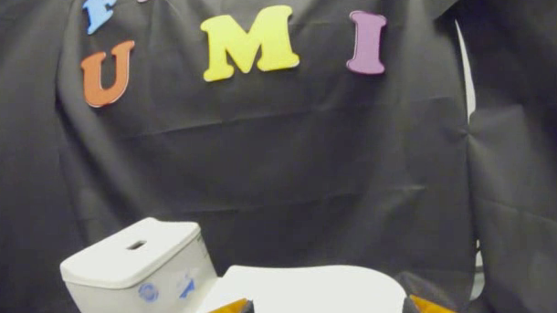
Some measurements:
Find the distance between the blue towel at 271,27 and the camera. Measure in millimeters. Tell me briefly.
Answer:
I can't find the blue towel in this picture.
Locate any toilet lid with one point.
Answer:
309,307
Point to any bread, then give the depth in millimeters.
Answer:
I don't see the bread anywhere in the frame.
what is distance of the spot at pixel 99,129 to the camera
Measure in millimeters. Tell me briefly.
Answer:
Approximately 1258 millimetres.
